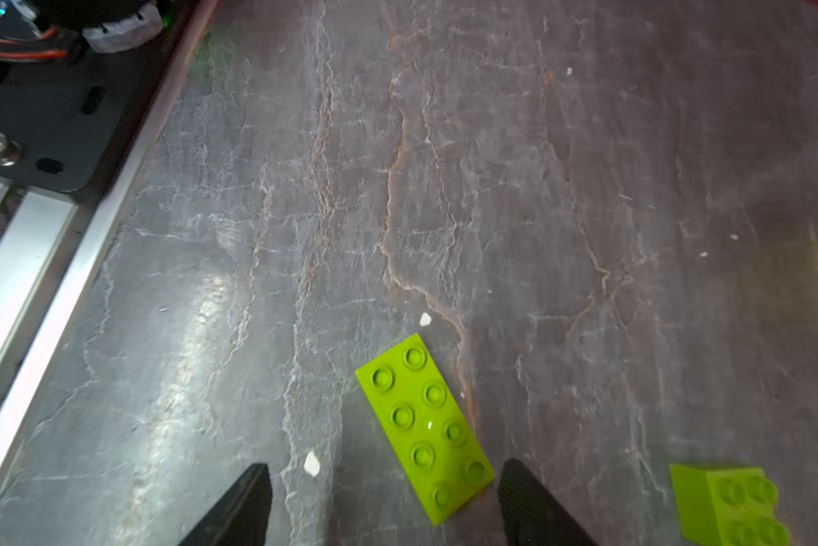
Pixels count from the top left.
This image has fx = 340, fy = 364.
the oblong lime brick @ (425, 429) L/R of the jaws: Right.
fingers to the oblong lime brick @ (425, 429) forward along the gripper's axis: 0.037 m.
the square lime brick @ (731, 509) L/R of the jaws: Right.
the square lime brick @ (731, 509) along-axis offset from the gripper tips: 0.032 m.
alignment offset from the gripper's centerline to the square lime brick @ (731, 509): Right by 0.155 m, down by 0.059 m.
